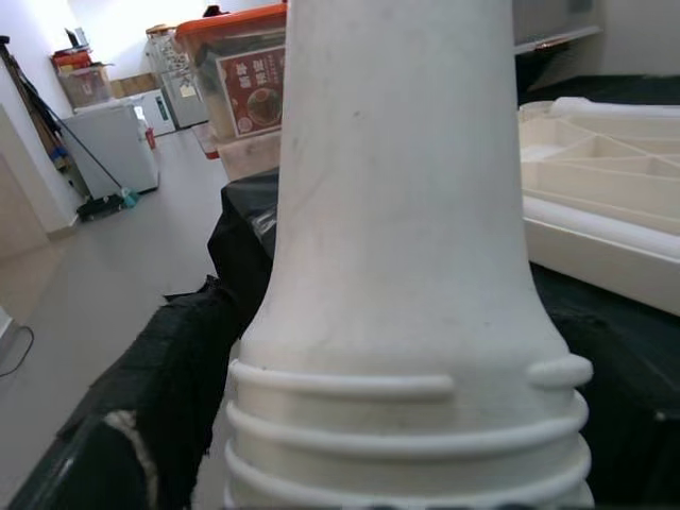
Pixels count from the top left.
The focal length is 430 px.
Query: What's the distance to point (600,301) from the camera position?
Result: 27.3 centimeters
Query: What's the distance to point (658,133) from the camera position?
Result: 45.2 centimeters
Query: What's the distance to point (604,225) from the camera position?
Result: 27.6 centimeters
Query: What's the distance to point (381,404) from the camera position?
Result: 5.7 centimeters
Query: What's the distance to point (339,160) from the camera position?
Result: 6.5 centimeters
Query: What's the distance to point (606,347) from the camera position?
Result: 6.8 centimeters
